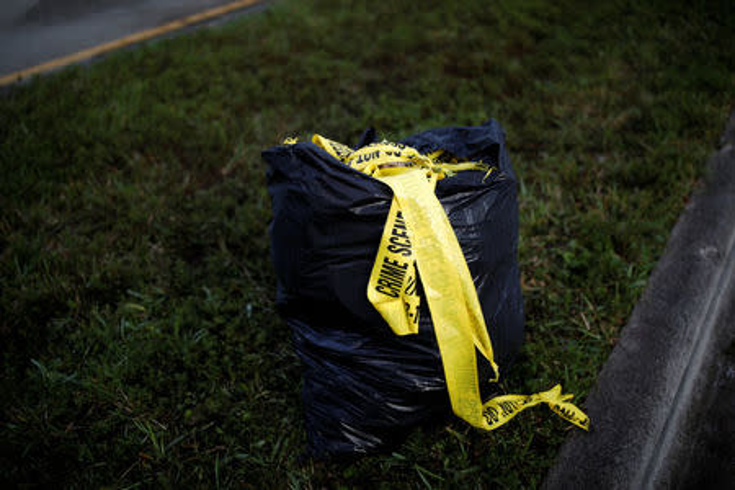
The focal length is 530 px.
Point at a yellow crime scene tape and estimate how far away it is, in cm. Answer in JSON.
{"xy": [438, 278], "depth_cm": 94.4}
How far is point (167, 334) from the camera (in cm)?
124.6
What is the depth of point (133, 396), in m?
1.120
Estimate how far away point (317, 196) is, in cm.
96.4
